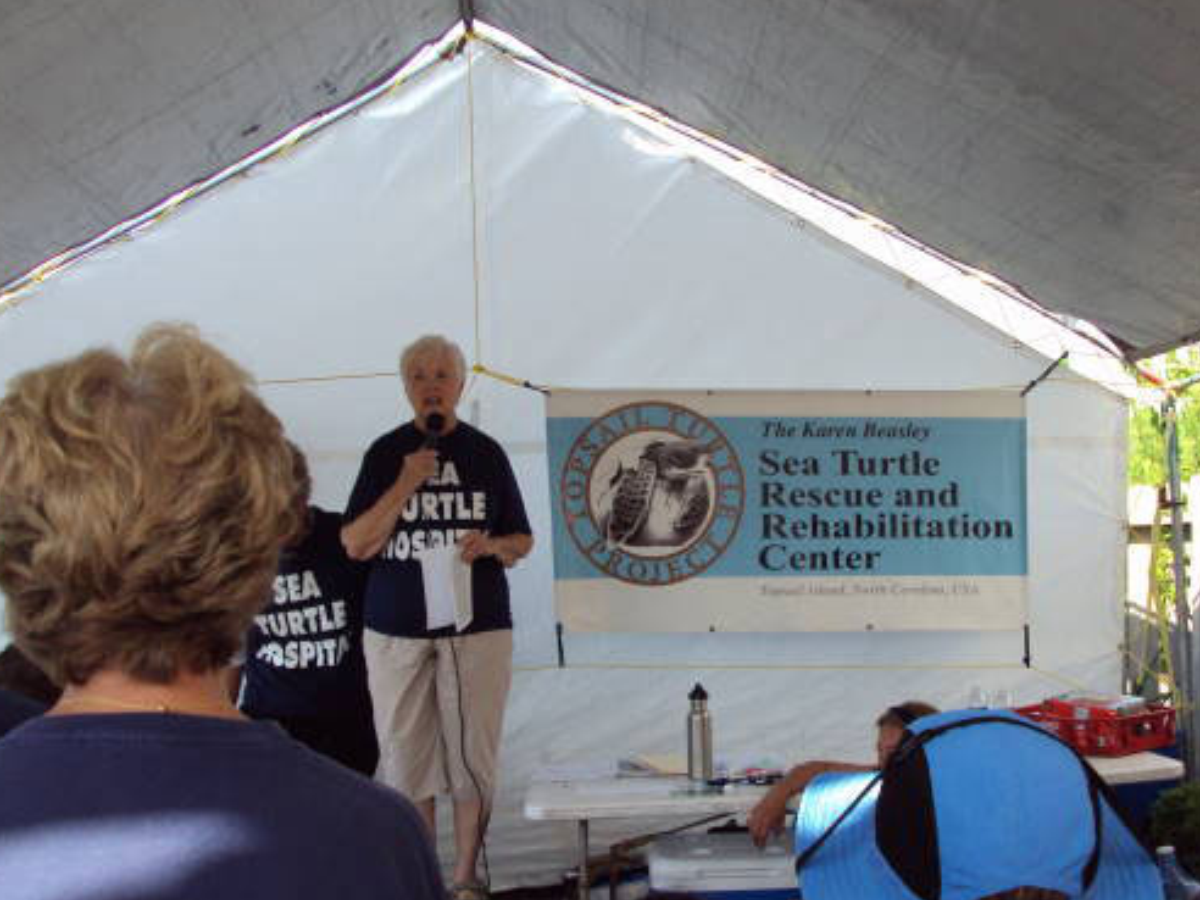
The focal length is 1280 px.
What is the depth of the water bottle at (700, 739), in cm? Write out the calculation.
Edges: (698, 682), (700, 783)
Real span ≈ 27.9 cm
Span in pixels = √((700 - 698)² + (783 - 682)²) = 101 px
Distance from the camera = focal length · real span / span in pixels = 1280 · 27.9 / 101 = 353.6 cm
